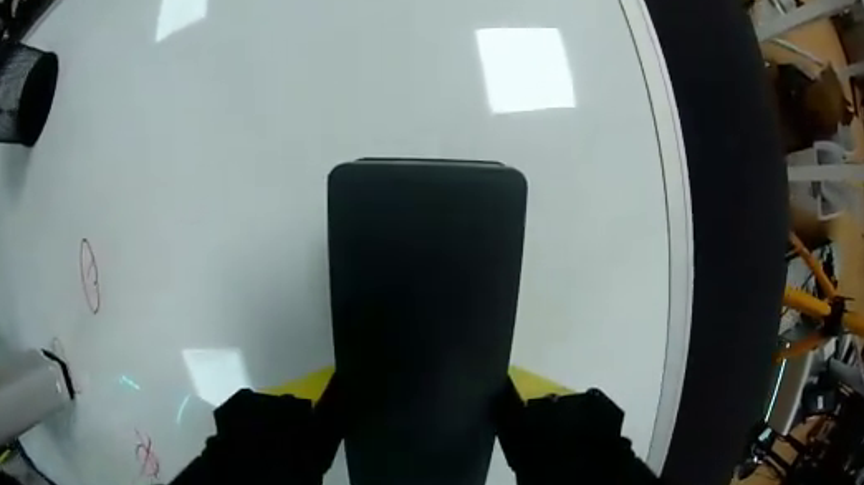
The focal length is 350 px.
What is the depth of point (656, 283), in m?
0.14
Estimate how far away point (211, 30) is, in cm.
13.3
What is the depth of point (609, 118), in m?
0.13
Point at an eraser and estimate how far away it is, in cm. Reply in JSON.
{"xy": [424, 323], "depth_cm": 9.2}
